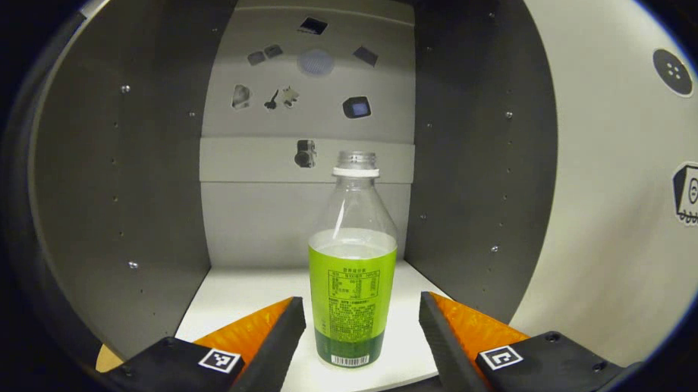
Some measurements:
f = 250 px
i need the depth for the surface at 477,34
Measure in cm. 21.1 cm.
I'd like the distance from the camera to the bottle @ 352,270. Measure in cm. 13.8 cm.
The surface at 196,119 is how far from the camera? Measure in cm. 28.8 cm.
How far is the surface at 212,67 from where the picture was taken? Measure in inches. 11.6 in.
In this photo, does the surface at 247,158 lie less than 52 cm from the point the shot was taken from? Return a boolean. True
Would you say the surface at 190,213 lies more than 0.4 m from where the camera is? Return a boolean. False
